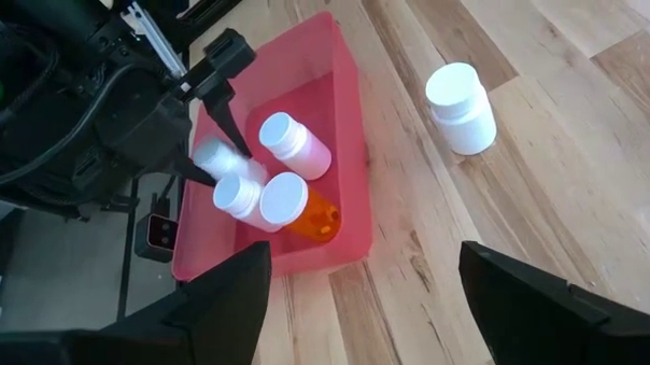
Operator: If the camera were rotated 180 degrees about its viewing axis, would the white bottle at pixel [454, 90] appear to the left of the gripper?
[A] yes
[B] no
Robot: [A]
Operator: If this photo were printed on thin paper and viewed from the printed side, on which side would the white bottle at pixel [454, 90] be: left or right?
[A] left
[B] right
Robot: [B]
